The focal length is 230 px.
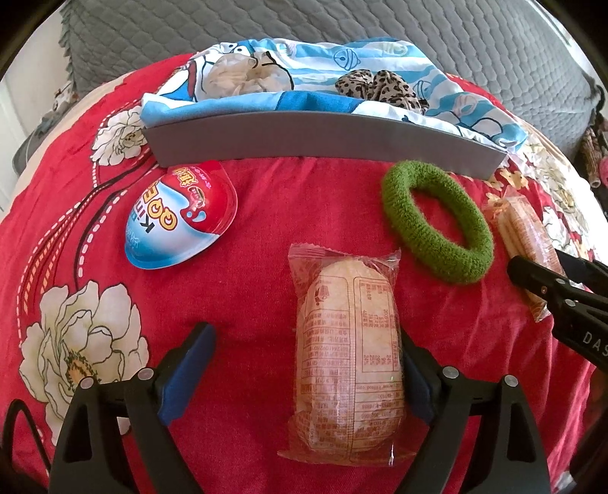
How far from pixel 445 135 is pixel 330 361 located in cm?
16.7

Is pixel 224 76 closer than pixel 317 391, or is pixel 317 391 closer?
pixel 317 391

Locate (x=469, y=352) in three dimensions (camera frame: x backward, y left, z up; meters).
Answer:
(-0.093, -0.088, -0.048)

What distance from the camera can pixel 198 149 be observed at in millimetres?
141

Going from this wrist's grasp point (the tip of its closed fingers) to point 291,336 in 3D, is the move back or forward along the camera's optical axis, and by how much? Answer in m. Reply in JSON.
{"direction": "back", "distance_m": 0.030}

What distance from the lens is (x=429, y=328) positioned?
9.9 cm

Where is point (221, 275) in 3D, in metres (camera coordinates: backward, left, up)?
(-0.113, 0.040, -0.008)

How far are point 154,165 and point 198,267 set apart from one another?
0.11 m

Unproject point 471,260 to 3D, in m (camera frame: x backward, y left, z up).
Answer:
(-0.096, -0.087, 0.000)

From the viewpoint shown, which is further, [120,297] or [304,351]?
[120,297]

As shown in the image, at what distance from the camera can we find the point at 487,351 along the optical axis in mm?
92

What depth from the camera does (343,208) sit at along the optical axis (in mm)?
131

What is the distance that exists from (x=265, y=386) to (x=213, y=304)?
1.79 inches

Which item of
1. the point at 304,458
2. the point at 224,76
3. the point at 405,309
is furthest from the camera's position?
the point at 224,76

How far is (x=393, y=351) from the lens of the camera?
2.99 inches

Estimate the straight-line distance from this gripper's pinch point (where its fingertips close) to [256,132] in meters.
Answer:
0.12

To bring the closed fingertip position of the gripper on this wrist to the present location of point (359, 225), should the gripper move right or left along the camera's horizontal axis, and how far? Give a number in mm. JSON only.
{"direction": "right", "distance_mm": 33}

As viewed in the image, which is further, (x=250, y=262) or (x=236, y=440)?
(x=250, y=262)

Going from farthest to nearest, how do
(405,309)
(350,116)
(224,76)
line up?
(224,76) > (350,116) > (405,309)

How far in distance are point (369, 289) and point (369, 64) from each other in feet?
1.03

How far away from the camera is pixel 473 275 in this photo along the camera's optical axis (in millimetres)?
97

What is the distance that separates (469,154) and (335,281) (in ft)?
0.54

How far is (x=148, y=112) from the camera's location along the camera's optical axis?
4.16 inches

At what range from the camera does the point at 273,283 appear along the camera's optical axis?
111mm

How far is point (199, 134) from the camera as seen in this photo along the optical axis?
0.13 m

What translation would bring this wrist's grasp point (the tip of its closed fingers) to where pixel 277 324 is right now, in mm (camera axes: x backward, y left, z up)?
(28, 10, 6)

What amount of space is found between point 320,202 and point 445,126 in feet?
0.38
